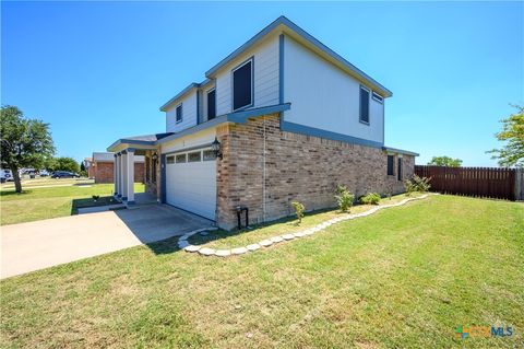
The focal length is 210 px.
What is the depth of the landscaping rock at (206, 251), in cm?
448.4
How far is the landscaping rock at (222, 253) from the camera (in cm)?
435.5
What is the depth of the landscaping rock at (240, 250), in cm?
443.8
